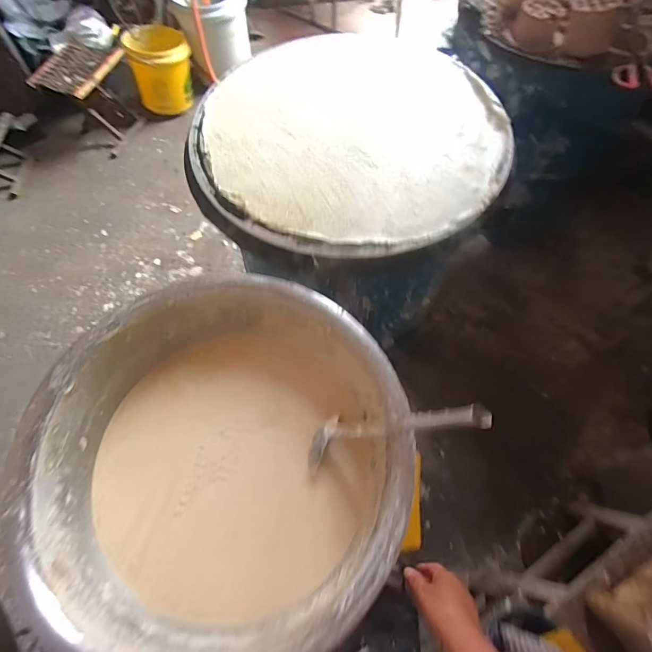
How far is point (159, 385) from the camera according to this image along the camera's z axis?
72.1 centimetres

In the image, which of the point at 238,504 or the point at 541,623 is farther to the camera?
the point at 541,623

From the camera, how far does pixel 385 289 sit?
0.869m

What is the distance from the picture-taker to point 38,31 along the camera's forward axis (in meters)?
1.697

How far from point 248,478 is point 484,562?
81.2cm

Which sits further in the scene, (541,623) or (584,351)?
(584,351)

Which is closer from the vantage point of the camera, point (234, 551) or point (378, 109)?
point (234, 551)

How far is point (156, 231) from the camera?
160.7cm

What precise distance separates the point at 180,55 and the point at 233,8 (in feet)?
1.027

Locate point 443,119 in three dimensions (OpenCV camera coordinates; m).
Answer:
(0.233, -0.412, 0.807)

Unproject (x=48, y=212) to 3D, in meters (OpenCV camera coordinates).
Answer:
(-1.127, -0.460, 1.644)

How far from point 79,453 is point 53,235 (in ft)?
4.266

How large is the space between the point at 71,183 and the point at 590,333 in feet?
6.870

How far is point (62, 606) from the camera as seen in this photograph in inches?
19.98

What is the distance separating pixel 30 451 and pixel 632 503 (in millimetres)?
1329

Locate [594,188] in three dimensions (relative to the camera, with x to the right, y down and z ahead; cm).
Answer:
(108.9, -55.9, 164.5)

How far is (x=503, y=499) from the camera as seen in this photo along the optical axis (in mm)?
1167

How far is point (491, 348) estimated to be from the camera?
1447mm

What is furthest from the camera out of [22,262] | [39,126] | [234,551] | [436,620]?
[39,126]

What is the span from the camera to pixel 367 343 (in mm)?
632

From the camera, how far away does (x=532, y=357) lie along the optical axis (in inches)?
55.78

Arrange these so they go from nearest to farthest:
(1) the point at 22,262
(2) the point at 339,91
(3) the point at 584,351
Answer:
(2) the point at 339,91, (3) the point at 584,351, (1) the point at 22,262

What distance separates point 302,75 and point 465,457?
110.2 cm
